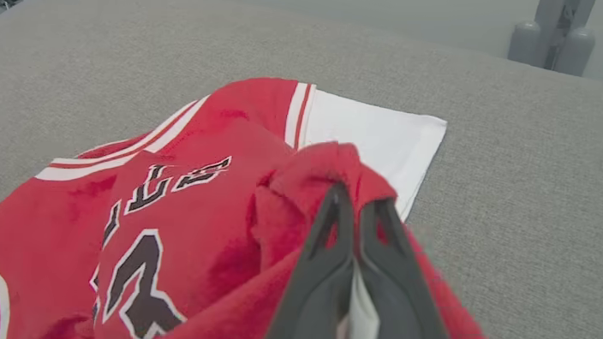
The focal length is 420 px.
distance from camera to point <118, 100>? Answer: I'd estimate 38.8 centimeters.
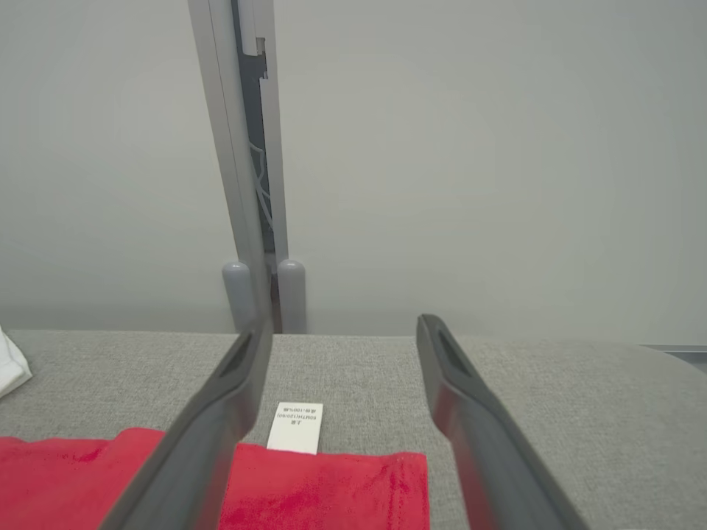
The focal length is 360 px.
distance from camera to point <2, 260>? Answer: I'd estimate 46.2 centimeters.
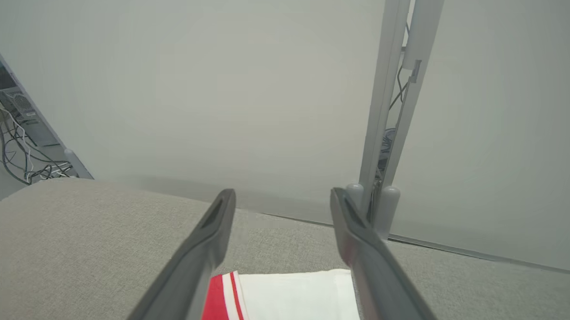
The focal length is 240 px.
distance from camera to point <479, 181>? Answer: I'd estimate 44.2 centimeters.
